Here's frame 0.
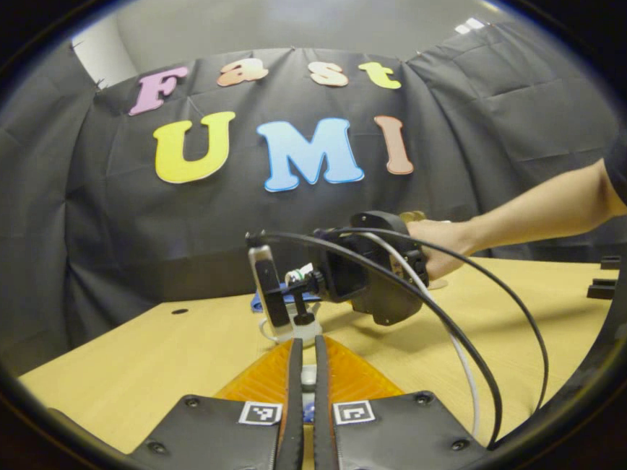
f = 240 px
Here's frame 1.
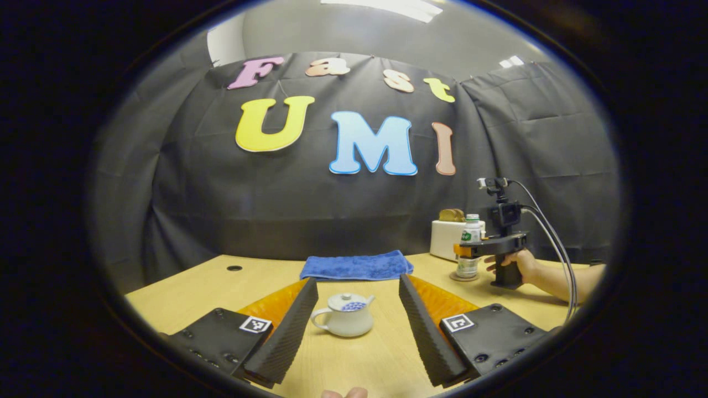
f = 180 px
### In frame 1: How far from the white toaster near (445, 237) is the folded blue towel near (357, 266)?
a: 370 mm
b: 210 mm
a

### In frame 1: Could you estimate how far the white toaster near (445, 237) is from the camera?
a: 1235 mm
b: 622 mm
b

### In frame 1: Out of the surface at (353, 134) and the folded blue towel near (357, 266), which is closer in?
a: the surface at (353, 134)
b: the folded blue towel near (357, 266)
b

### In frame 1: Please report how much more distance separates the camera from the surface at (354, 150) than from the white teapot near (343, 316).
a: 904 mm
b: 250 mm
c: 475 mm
c

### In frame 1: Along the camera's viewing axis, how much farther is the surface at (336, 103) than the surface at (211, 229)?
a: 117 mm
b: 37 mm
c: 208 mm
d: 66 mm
a

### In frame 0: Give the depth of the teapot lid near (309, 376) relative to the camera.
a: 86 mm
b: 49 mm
a

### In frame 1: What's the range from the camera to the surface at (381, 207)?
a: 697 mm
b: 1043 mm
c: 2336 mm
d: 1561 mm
a

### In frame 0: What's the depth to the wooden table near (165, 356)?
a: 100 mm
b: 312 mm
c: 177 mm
b

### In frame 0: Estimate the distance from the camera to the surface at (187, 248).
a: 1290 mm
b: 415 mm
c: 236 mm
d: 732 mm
d

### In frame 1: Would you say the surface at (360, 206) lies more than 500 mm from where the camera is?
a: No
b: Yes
b

